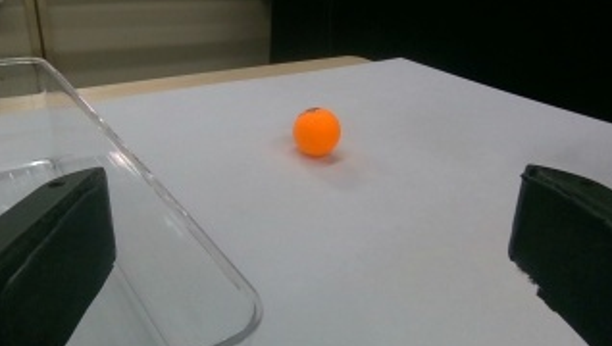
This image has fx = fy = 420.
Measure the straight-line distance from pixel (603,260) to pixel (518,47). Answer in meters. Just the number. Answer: 1.037
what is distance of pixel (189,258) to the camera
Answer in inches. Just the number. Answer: 5.3
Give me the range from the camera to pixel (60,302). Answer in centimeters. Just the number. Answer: 6.5
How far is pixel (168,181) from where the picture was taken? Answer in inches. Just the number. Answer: 11.6
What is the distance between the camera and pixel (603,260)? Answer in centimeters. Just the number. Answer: 6.7
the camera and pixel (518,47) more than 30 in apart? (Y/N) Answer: Y
